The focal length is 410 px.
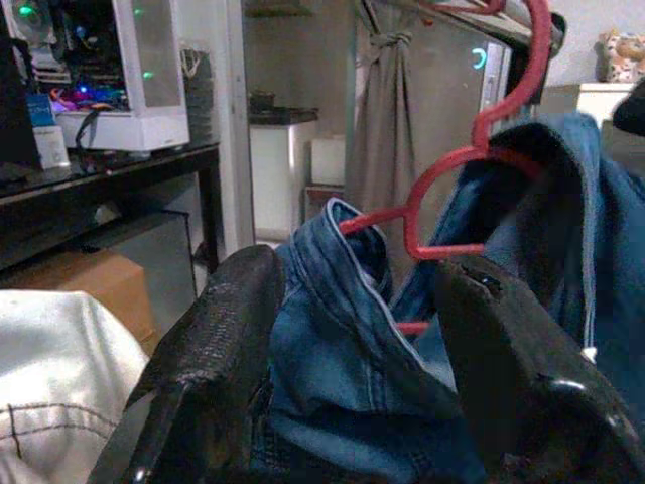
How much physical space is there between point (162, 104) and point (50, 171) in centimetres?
31.9

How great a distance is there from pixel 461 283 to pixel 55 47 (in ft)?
4.477

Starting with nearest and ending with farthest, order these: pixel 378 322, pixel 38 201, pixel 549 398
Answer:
pixel 549 398 → pixel 378 322 → pixel 38 201

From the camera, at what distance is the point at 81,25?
1060mm

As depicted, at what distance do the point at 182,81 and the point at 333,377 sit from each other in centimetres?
113.3

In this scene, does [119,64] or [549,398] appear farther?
[119,64]

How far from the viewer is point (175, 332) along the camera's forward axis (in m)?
0.067

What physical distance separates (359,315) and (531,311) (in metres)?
0.115

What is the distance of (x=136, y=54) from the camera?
3.181 feet

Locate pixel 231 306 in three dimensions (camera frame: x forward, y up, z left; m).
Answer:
(0.071, -0.011, 0.016)

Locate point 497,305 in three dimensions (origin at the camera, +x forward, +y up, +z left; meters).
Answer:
(0.073, -0.011, -0.030)

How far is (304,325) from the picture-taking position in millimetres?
199

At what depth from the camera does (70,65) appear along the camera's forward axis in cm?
112.0

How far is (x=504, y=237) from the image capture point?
0.161m

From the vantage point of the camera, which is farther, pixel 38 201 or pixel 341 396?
pixel 38 201

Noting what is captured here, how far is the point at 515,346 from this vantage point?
0.065 meters

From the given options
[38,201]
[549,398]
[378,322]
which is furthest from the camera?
[38,201]

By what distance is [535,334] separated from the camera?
6.7 centimetres

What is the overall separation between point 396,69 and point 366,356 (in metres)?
1.215

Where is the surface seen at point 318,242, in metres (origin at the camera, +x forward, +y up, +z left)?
(0.199, 0.000, 0.003)

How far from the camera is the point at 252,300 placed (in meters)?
0.076

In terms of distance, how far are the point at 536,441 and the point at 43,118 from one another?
3.572 ft
